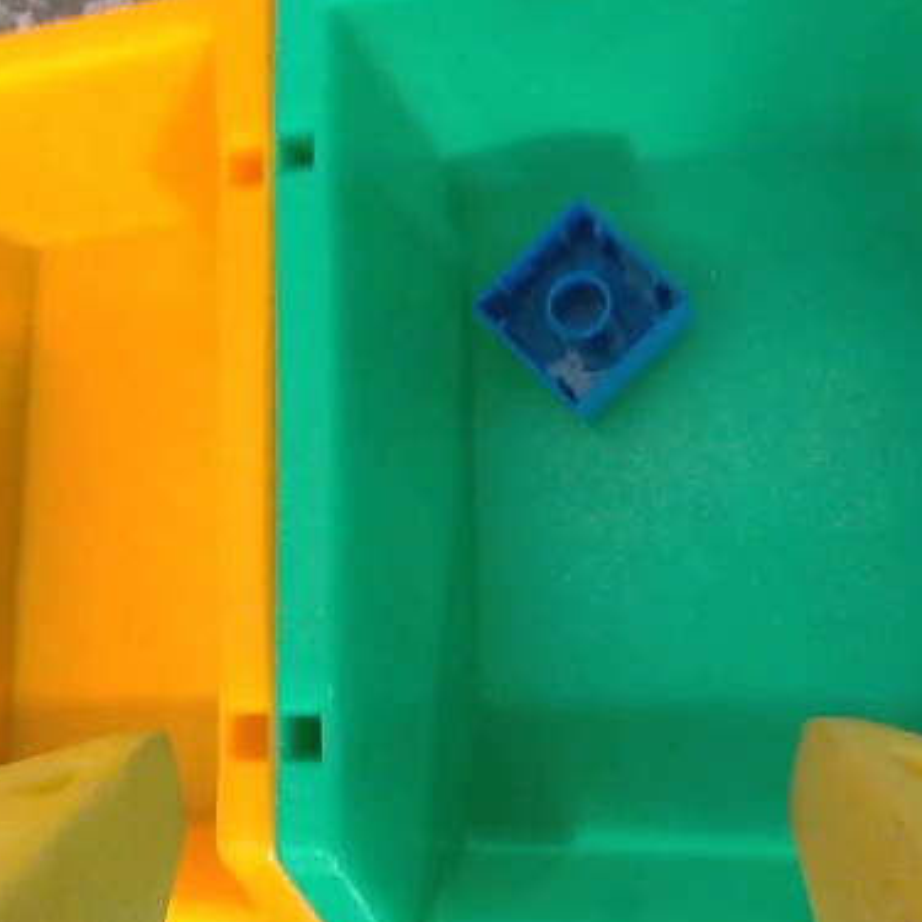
Mirror this picture across its horizontal midline: is the green open-top plastic bin seen at (896, 495) now right or left of centre?
[A] right
[B] left
Answer:
A
Should the operator aim the camera further right or left to frame the green open-top plastic bin seen at (896, 495) in the middle?
[A] right
[B] left
Answer:
A
